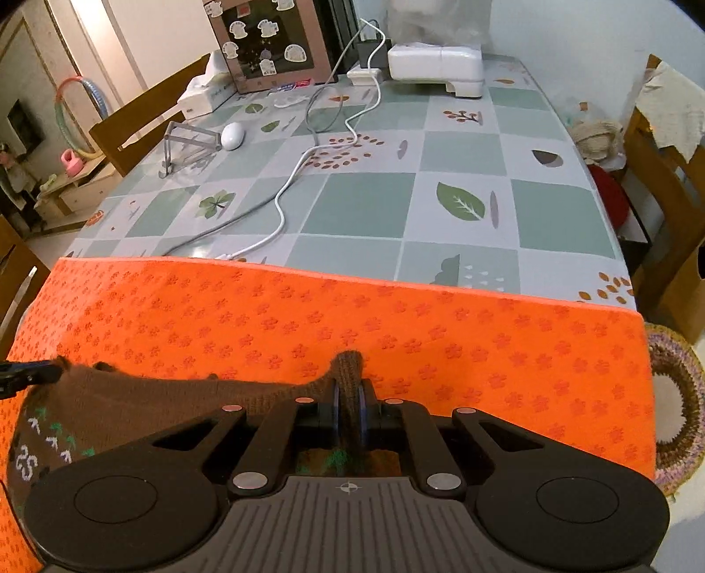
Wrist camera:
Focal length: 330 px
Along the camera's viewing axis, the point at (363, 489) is 5.6 cm out.
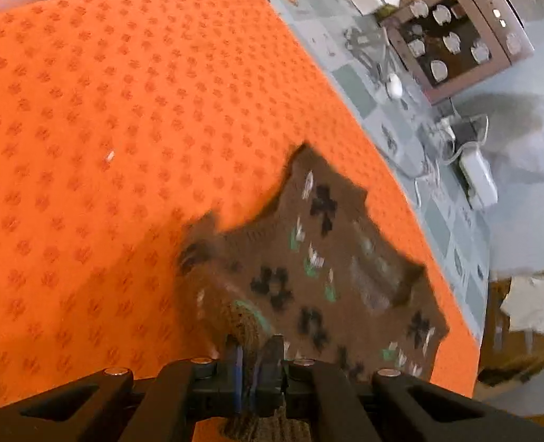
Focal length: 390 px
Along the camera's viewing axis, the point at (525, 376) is 97.0 cm out.
